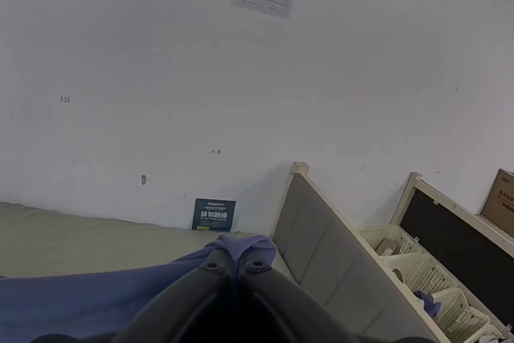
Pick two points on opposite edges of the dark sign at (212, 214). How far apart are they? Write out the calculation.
Real size ~ 17.6 cm
Opposite edges: (193, 214), (233, 216)
Size in the image = sqrt((233 - 193)**2 + (216 - 214)**2) = 40 px
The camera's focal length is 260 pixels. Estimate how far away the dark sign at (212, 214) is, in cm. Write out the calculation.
Depth = focal length * real size / size in the image = 260 * 17.6 / 40 = 114.4 cm
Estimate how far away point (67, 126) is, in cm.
86.1
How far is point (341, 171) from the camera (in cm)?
118.7
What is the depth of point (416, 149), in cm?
127.1
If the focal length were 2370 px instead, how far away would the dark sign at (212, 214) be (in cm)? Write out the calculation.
Depth = focal length * real size / size in the image = 2370 * 17.6 / 40 = 1042.8 cm
